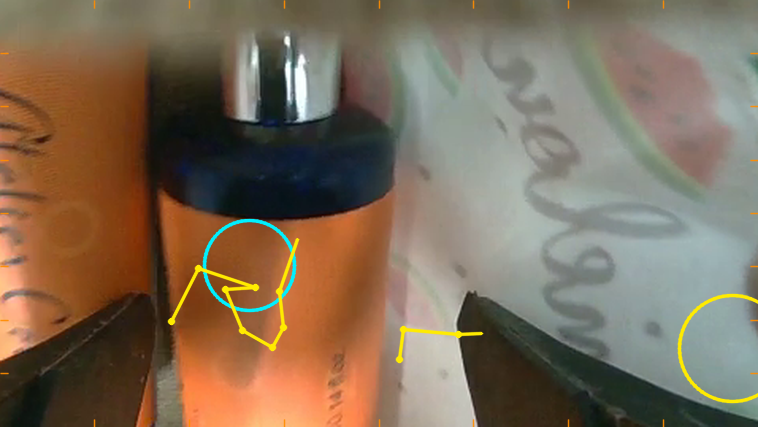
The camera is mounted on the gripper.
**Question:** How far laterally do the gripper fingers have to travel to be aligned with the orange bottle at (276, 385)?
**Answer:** Left: 0.6 cm.

